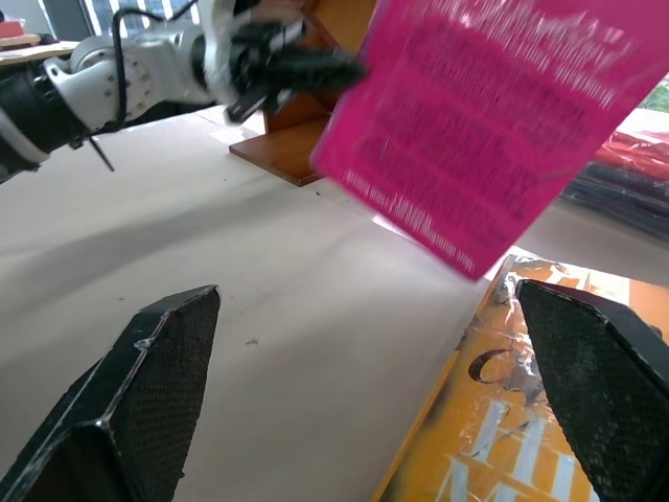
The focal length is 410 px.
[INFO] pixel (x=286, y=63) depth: 30 cm.
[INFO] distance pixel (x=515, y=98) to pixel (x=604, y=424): 22 cm.
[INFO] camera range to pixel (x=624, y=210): 37 cm.
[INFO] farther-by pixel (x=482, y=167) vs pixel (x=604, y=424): 20 cm.
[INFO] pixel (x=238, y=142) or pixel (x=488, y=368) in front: Pixel (x=488, y=368).
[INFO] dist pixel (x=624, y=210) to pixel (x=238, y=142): 47 cm.
